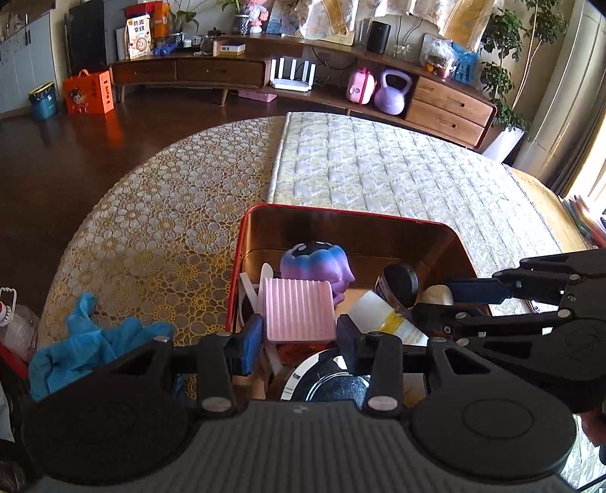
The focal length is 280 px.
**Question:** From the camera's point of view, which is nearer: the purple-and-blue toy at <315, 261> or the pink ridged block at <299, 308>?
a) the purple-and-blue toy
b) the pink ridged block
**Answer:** b

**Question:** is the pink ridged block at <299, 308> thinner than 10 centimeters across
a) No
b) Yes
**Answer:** b

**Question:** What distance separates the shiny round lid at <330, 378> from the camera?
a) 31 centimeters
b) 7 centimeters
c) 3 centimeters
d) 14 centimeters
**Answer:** d

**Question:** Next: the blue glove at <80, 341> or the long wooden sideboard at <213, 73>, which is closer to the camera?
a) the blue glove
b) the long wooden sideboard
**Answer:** a

